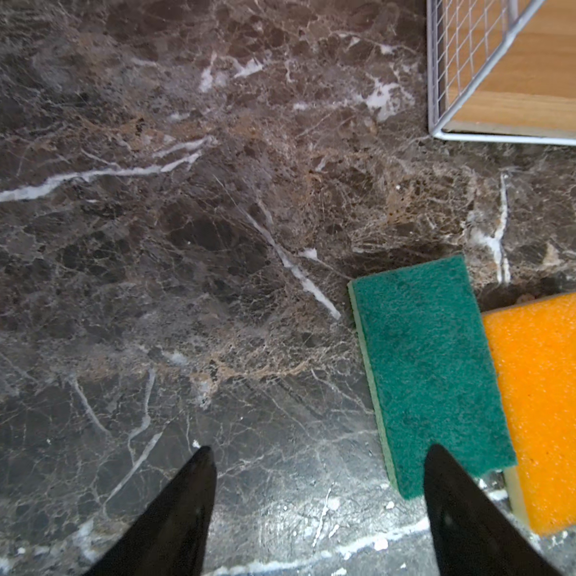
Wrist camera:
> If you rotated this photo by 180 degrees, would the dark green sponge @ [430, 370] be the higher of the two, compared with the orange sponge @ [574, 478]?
no
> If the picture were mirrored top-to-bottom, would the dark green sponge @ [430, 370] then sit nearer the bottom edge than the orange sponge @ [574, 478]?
yes
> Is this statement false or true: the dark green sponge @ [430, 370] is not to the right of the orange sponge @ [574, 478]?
true
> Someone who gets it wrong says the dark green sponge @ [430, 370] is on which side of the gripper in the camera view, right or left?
left
